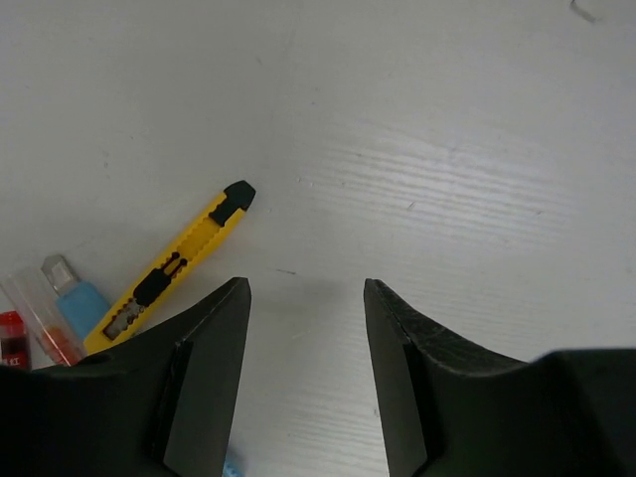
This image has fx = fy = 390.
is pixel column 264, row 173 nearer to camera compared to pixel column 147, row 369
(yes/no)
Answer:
No
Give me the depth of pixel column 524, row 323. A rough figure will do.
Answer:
19 cm
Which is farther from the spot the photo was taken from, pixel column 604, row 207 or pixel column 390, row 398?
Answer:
Pixel column 604, row 207
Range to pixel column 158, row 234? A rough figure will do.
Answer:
18 cm
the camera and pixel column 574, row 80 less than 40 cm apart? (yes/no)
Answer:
Yes
